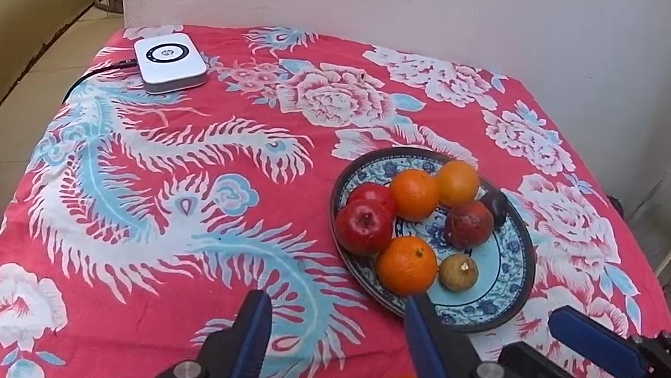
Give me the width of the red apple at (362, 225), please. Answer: 30 mm
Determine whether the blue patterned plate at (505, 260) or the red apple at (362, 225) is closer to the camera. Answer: The red apple
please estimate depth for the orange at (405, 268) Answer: 187 mm
